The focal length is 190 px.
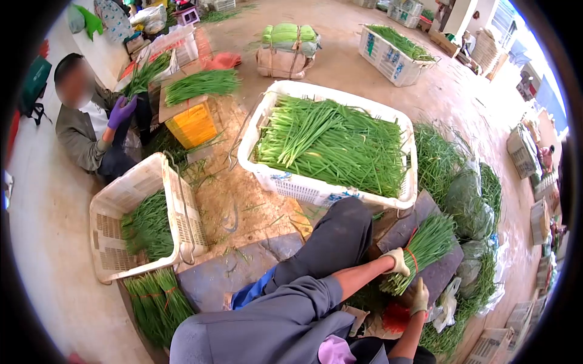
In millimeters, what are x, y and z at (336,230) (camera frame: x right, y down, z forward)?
(112, 114, 429)

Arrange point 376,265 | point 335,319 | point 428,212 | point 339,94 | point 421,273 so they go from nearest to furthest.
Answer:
point 335,319 < point 376,265 < point 421,273 < point 428,212 < point 339,94

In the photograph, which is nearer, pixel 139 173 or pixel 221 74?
pixel 139 173

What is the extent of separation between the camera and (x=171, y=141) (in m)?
1.017

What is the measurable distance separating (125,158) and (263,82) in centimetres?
107.2

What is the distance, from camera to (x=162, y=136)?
1.017m

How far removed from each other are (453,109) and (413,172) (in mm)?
1540

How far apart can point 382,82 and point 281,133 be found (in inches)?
48.73

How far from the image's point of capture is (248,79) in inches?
52.50

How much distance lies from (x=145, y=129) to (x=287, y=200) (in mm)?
1104

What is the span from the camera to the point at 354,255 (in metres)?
0.441

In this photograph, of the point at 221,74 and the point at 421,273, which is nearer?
the point at 421,273

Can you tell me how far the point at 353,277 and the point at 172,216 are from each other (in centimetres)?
61.2

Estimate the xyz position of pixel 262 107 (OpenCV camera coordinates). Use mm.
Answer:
(-113, -319, 733)

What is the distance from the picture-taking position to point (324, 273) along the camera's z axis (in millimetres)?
422

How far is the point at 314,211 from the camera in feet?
3.082

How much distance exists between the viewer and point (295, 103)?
79.0cm

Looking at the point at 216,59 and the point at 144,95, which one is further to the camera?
the point at 216,59

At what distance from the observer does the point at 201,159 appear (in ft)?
3.390

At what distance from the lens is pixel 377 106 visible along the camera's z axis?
29.78 inches

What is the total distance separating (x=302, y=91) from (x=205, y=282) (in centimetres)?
107.1

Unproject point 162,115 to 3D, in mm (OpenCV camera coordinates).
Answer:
(-676, -359, 772)

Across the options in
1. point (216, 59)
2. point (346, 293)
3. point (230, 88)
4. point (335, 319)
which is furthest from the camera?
point (216, 59)
